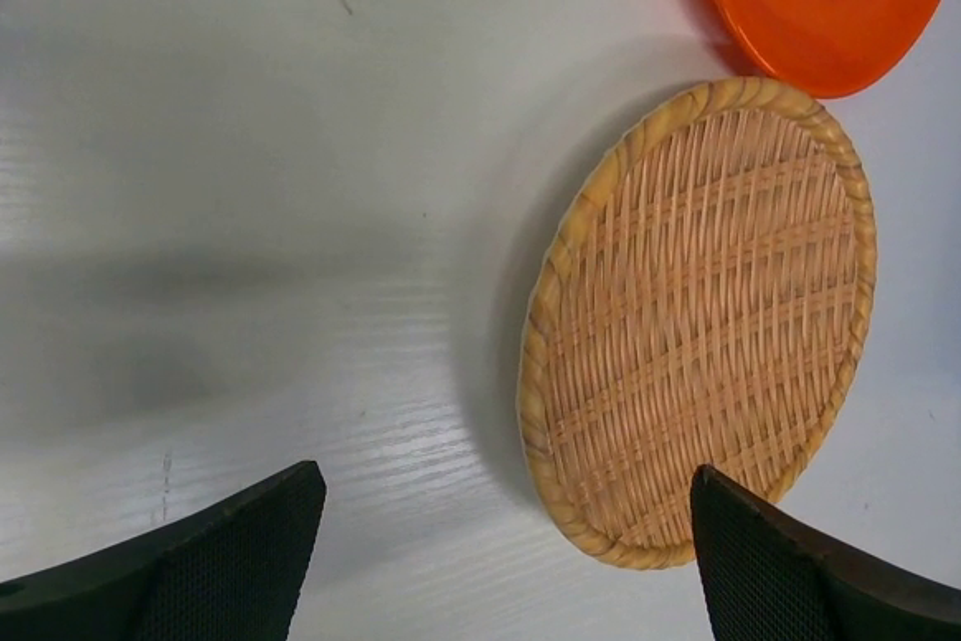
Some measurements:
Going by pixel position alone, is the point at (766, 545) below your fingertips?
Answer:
yes
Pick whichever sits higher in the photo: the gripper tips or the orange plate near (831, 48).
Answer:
the orange plate near (831, 48)
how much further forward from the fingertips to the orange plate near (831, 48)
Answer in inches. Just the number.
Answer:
6.5
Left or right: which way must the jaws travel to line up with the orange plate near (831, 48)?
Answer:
right
